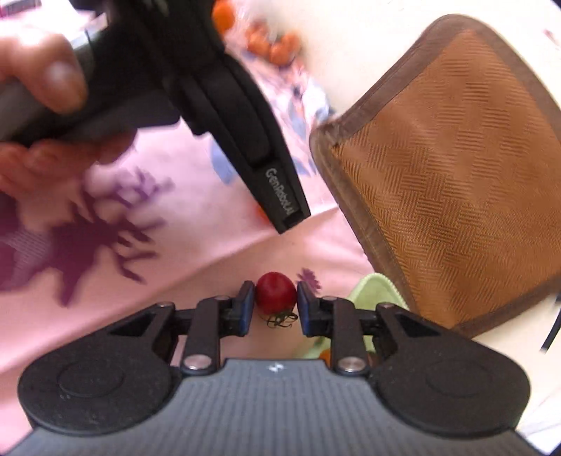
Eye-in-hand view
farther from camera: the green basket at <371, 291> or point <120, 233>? green basket at <371, 291>
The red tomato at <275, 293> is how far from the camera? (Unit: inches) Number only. 5.3
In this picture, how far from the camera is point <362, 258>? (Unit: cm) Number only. 26.1
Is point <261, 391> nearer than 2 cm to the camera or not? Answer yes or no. No.
